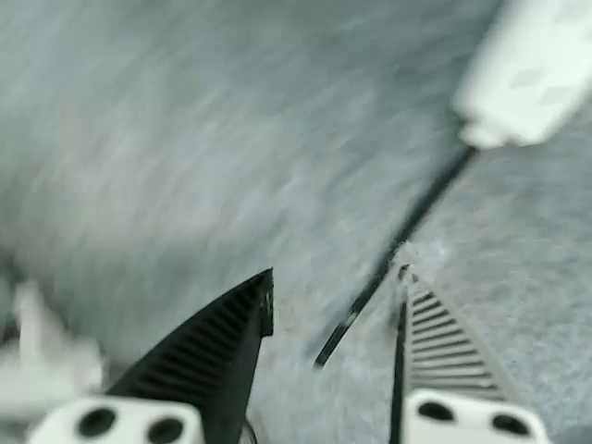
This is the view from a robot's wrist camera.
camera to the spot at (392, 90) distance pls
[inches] 6.2 in
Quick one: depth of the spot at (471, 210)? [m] 0.175 m
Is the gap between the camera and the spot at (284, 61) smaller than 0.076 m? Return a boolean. false
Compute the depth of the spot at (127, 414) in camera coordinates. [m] 0.072 m
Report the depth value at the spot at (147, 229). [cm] 18.5 cm
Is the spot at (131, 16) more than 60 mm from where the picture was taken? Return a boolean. true
